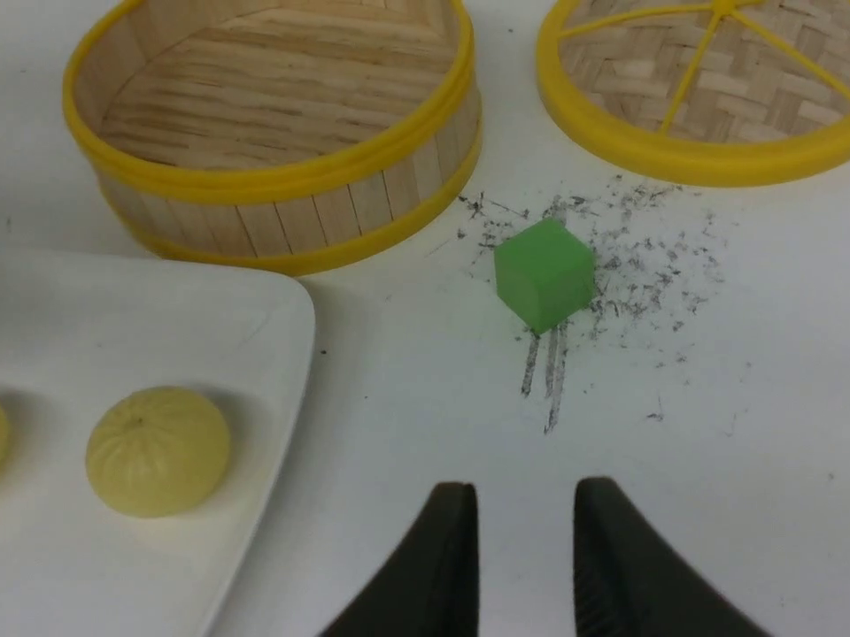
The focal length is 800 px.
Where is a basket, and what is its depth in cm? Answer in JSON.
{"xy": [274, 116], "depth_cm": 45.8}
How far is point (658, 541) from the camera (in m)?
0.093
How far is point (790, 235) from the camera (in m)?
0.414
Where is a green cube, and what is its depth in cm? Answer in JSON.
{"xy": [542, 262], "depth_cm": 36.6}
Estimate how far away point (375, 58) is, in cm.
48.6
